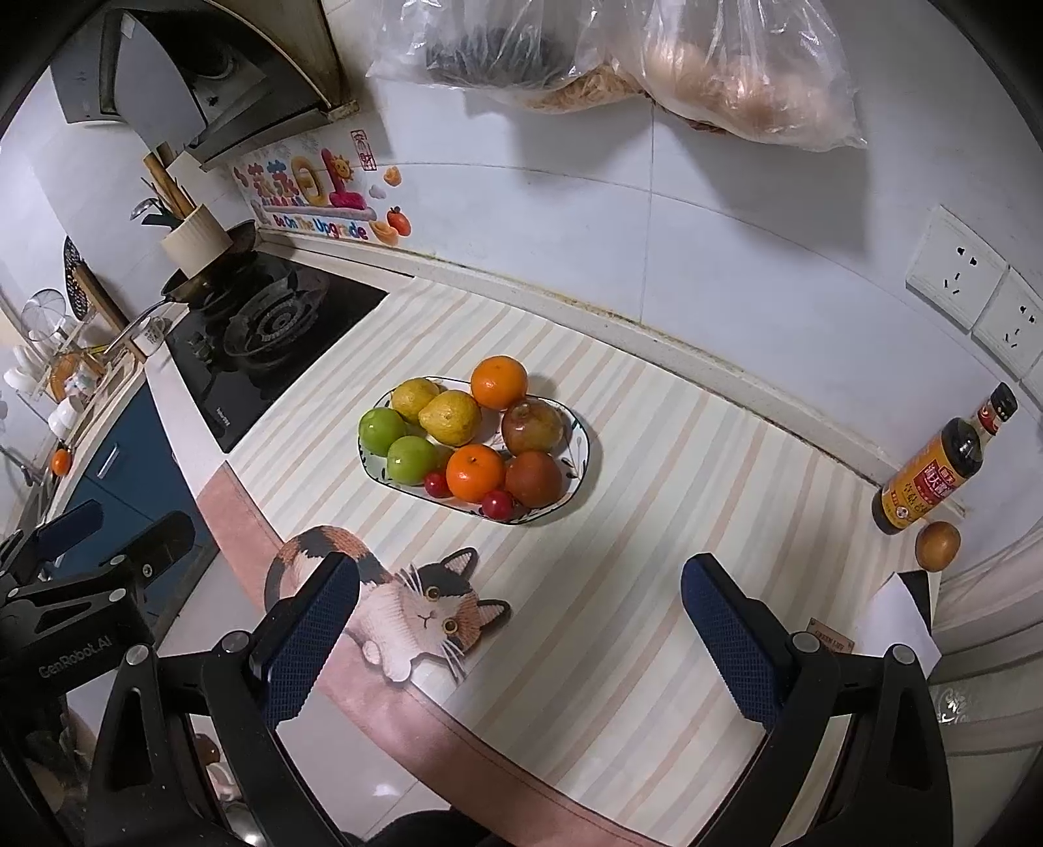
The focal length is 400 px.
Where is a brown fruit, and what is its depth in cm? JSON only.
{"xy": [534, 474], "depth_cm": 38.0}
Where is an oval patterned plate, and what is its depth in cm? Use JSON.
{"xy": [573, 454], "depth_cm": 43.3}
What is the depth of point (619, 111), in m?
0.270
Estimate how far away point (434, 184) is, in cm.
48.9
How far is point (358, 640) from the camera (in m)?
0.366
